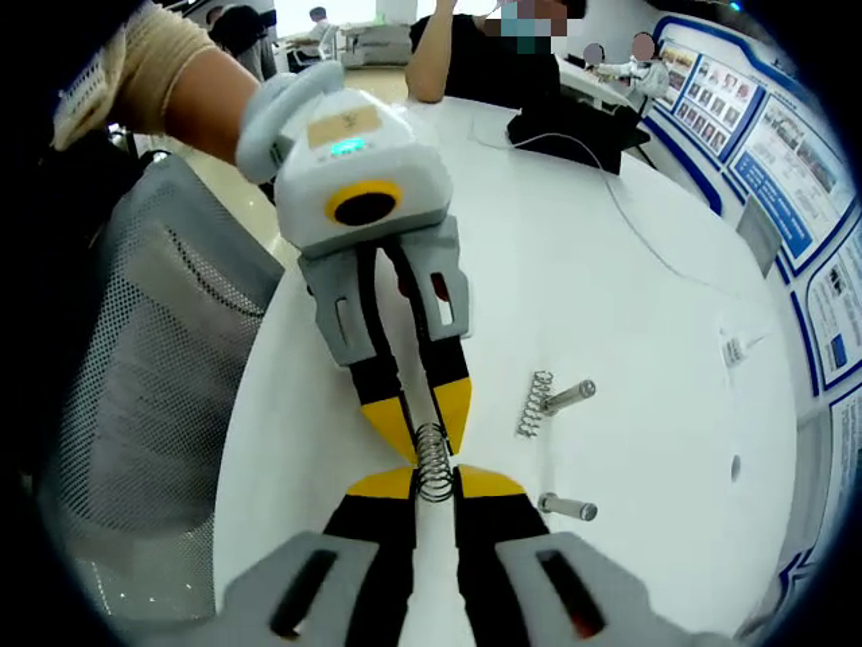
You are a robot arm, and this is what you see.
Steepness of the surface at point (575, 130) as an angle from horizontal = 86 degrees
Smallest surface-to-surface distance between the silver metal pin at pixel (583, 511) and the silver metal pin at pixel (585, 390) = 0.061 m
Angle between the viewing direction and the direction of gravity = 27 degrees
